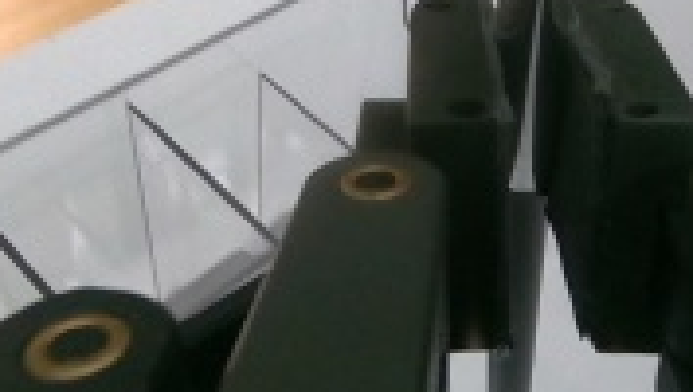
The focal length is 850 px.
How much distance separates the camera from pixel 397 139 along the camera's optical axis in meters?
0.092

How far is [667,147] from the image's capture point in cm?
8.0

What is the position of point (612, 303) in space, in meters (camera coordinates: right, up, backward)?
(0.028, -0.012, -0.089)

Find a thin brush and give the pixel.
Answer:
(530, 84)

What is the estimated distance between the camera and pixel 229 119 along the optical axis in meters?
0.248

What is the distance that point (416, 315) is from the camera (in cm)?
6.3

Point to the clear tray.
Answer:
(150, 182)

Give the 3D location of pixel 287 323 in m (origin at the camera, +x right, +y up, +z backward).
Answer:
(-0.004, -0.009, -0.064)

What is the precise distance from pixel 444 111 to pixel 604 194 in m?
0.018

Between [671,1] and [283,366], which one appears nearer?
[283,366]

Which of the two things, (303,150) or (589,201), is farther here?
(303,150)

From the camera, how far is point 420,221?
0.073 m

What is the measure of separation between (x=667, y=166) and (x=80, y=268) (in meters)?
0.192

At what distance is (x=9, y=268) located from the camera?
187mm

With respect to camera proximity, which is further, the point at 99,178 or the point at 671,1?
the point at 671,1

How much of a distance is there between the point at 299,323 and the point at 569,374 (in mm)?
239

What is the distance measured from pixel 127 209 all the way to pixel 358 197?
172mm

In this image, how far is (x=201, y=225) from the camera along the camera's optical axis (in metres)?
0.267

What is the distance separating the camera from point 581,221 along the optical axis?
89mm
